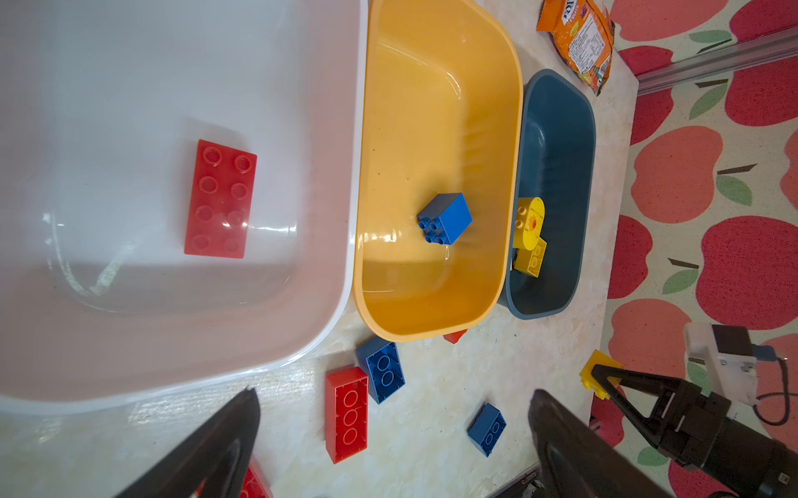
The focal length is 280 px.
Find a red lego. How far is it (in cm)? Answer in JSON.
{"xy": [220, 199], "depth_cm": 17.1}
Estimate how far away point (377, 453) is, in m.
0.287
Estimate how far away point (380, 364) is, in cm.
25.8
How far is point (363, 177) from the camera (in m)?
0.175
